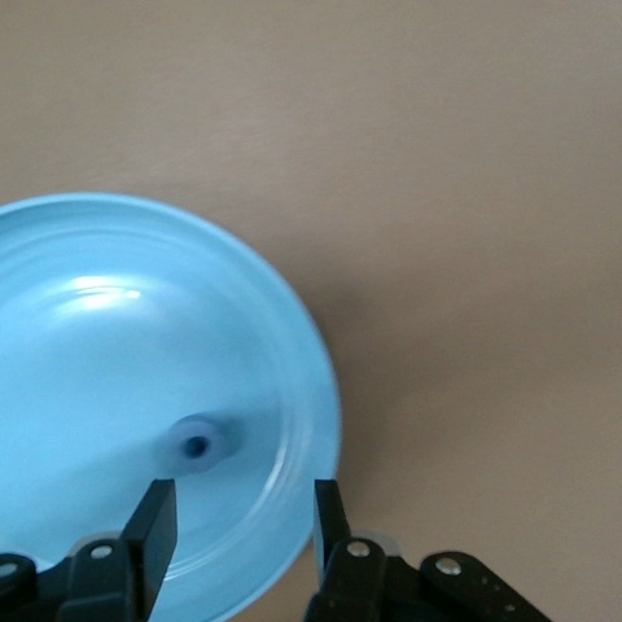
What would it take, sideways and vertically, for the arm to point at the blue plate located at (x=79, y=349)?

left: 7cm, up: 4cm

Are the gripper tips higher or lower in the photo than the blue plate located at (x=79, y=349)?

lower

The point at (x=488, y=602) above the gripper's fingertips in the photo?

no

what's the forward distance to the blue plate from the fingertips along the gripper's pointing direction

approx. 6cm

